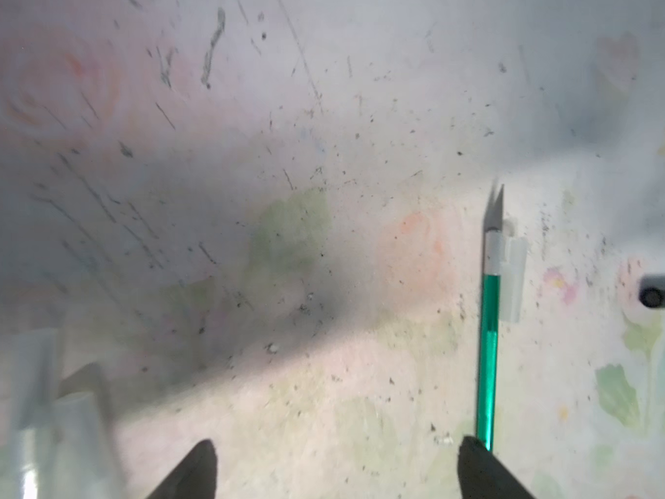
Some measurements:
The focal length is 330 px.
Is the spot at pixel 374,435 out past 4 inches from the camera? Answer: yep
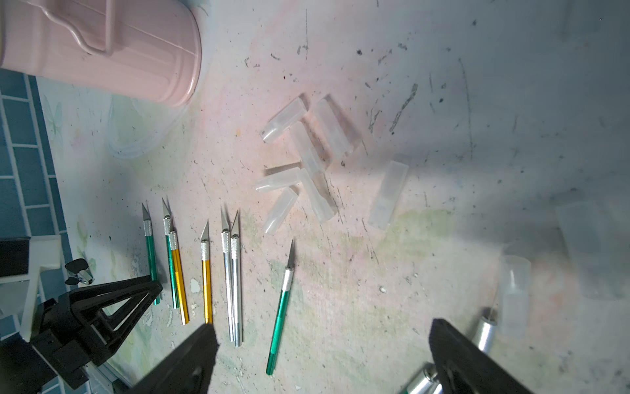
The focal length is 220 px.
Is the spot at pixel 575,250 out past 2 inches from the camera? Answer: yep
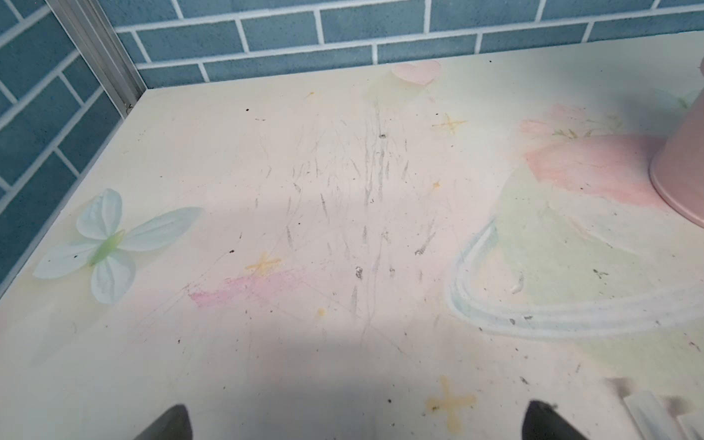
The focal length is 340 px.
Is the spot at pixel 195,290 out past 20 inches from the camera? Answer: nope
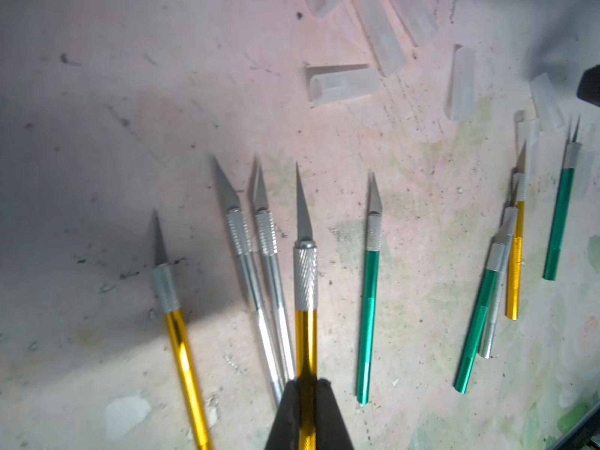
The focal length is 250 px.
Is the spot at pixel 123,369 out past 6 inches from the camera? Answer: nope
